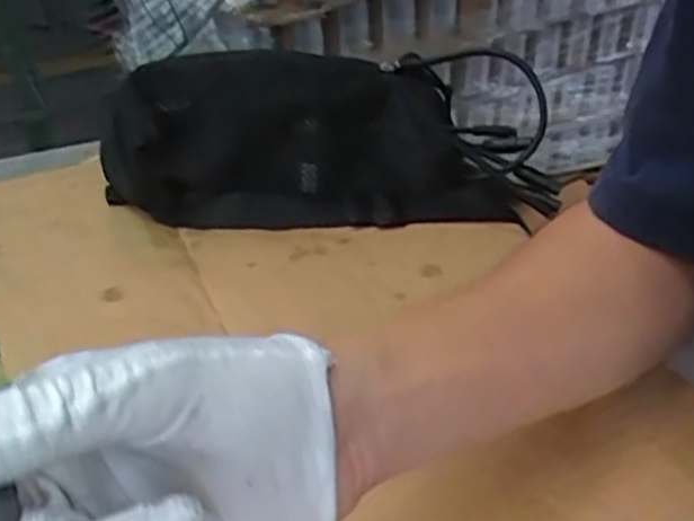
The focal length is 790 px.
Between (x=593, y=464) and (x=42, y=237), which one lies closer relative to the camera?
(x=593, y=464)

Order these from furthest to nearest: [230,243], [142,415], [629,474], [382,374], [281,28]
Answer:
[281,28] > [230,243] > [629,474] > [382,374] > [142,415]

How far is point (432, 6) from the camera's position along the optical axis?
162.5 centimetres

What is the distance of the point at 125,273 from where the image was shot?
1.573ft

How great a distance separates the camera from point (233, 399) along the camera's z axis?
21.9 cm

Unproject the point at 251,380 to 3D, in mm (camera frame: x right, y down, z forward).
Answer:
(-27, 34, 223)

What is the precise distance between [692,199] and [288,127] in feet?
0.84

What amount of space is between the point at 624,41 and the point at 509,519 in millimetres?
1897

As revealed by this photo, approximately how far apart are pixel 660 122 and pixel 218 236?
278 mm

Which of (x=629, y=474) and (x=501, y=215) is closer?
(x=629, y=474)

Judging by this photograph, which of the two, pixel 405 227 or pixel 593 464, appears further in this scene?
pixel 405 227

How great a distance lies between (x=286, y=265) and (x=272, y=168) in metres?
0.08

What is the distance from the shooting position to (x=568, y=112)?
1956 mm

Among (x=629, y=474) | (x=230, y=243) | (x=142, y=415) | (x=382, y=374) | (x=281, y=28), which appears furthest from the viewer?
(x=281, y=28)

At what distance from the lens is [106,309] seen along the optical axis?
455 millimetres

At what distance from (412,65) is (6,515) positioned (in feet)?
1.37

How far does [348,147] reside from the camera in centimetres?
51.6

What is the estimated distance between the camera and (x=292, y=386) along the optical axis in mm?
231

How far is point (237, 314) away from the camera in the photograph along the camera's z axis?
1.480 feet

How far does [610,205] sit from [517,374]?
11.5 centimetres

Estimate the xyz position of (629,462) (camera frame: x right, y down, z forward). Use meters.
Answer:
(0.128, 0.091, 0.354)

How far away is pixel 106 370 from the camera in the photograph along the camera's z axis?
0.674ft

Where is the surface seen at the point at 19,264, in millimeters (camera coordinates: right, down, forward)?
(-198, 2, 482)
